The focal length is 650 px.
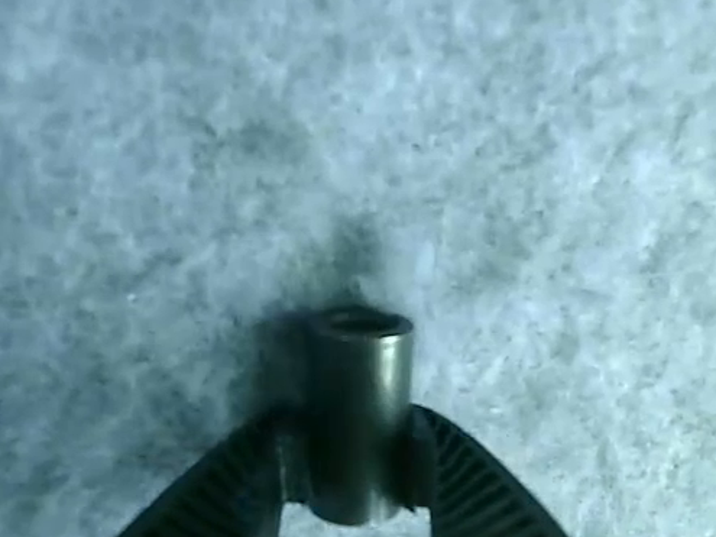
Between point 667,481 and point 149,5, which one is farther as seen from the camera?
point 667,481

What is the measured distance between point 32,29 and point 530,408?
108mm

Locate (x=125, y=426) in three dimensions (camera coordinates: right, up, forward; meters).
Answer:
(-0.037, -0.025, 0.105)

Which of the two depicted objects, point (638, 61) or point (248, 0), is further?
point (638, 61)

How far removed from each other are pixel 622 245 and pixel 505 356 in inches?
1.34

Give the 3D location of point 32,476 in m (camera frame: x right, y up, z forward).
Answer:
(-0.050, -0.032, 0.102)

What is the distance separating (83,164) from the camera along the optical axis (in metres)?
0.095

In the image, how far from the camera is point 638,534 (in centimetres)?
15.2

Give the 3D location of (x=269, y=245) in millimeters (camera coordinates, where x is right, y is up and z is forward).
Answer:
(-14, 4, 107)

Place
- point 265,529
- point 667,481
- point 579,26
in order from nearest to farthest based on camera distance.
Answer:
point 265,529 → point 579,26 → point 667,481

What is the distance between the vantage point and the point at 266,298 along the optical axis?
10.9cm

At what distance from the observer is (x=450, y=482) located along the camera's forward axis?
9.9 centimetres

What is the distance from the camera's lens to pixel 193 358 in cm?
10.7

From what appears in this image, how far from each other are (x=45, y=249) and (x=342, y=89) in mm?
51

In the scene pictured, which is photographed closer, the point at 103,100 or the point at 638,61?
the point at 103,100

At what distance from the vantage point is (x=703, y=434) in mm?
153

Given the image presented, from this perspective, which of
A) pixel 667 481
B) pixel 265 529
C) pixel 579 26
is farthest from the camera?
pixel 667 481

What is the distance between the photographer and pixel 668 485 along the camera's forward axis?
0.501ft

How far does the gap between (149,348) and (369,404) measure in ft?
0.117

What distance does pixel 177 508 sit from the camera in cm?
9.1

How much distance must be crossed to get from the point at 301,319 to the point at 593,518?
0.286ft

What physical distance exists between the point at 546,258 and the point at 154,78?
7.7cm

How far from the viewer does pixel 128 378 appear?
0.104 meters
